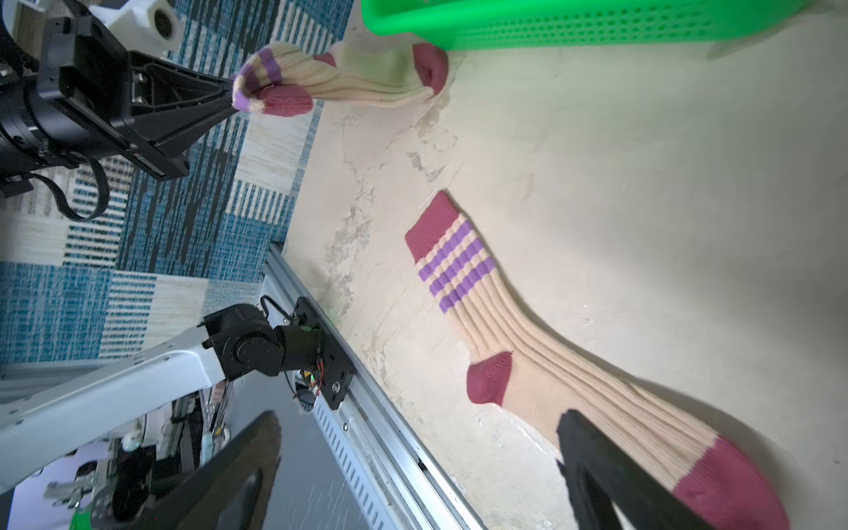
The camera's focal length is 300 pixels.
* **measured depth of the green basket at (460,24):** 23 centimetres
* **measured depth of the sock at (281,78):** 25 centimetres
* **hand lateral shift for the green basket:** 3 centimetres to the right
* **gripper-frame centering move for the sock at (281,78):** 12 centimetres to the left, 10 centimetres up
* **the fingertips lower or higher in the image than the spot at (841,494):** higher
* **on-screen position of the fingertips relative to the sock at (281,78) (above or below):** below
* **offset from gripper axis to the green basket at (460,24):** 3 centimetres to the right, 14 centimetres up
